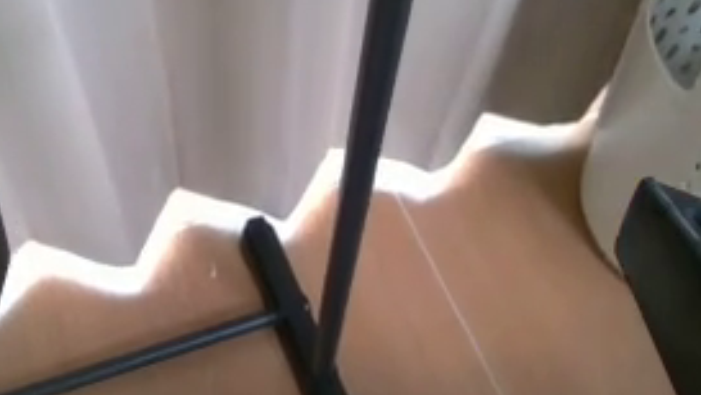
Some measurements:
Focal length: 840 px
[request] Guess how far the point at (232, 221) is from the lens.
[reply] 972 millimeters
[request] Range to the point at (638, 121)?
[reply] 861 millimeters
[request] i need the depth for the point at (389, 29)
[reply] 456 millimeters
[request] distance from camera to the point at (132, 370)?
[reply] 865 millimeters
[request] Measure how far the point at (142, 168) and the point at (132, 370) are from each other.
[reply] 216 millimeters
